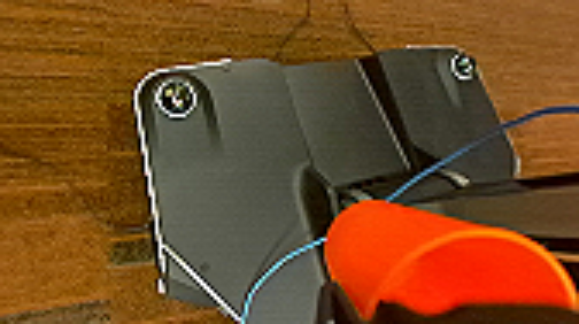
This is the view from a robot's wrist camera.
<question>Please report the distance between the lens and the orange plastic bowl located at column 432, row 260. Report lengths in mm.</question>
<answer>roughly 147mm</answer>
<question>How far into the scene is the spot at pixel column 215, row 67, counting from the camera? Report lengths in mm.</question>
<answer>roughly 474mm</answer>
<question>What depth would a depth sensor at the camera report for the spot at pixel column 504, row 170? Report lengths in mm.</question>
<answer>roughly 585mm</answer>
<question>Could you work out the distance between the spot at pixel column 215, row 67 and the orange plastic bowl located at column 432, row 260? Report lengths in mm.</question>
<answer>roughly 419mm</answer>
